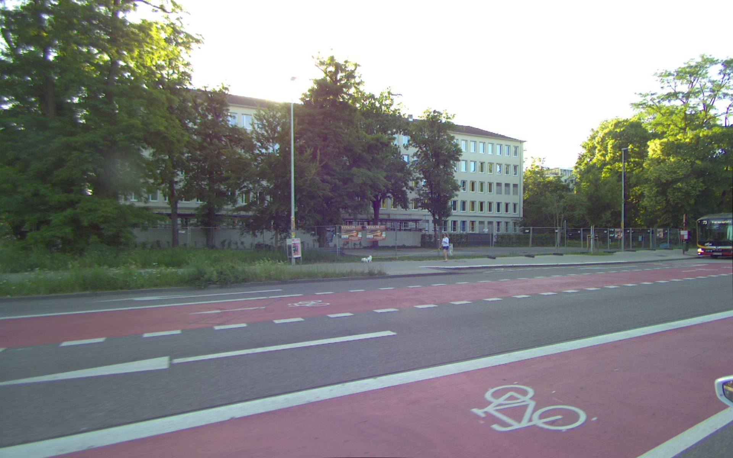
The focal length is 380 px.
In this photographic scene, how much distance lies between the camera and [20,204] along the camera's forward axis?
15.6m

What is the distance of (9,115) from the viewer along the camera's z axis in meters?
15.0

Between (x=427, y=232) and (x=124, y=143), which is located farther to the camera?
(x=427, y=232)

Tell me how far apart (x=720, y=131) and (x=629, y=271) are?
37.9 metres

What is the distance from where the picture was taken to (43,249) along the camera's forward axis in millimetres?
14890

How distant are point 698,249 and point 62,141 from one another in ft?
131

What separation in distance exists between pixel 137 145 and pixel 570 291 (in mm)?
17725

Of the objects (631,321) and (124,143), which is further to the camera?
(124,143)

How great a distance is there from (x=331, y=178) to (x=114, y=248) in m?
13.4

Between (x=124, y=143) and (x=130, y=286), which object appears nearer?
(x=130, y=286)

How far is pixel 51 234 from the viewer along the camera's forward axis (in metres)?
14.9

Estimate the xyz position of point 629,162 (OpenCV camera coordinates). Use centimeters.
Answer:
(3801, -979, 5495)

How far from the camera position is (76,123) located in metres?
18.1

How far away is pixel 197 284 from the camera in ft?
38.4

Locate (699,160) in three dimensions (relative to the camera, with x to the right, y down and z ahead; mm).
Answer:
(35210, -7354, 40030)

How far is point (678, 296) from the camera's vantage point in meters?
8.90

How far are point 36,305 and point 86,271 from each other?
2646 mm

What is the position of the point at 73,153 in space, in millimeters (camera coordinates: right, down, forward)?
(-12161, -3089, 15445)

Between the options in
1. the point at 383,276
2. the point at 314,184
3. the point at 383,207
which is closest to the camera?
the point at 383,276

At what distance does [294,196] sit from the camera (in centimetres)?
2092

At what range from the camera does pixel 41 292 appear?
10036 mm

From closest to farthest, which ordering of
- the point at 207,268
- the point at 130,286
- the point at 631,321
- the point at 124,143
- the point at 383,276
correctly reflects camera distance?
the point at 631,321 → the point at 130,286 → the point at 207,268 → the point at 383,276 → the point at 124,143

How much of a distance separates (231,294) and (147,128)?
11731 millimetres
